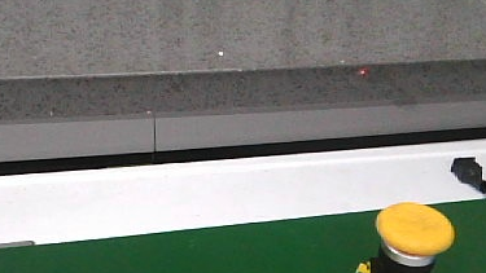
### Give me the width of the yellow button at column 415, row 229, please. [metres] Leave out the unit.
0.039

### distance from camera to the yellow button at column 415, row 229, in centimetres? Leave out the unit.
33.0

